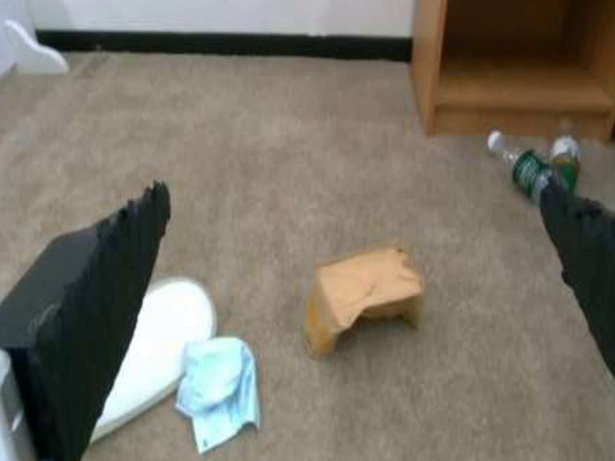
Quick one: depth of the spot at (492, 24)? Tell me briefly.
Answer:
Roughly 1147 mm from the viewpoint.
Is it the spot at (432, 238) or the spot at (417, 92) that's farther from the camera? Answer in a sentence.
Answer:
It's the spot at (417, 92).
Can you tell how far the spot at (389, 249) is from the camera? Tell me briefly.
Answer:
644 mm.
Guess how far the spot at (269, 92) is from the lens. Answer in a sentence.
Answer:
The spot at (269, 92) sits about 1124 mm away.
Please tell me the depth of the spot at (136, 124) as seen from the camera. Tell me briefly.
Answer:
1033 mm from the camera.
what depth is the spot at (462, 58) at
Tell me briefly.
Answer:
Looks like 1066 mm.
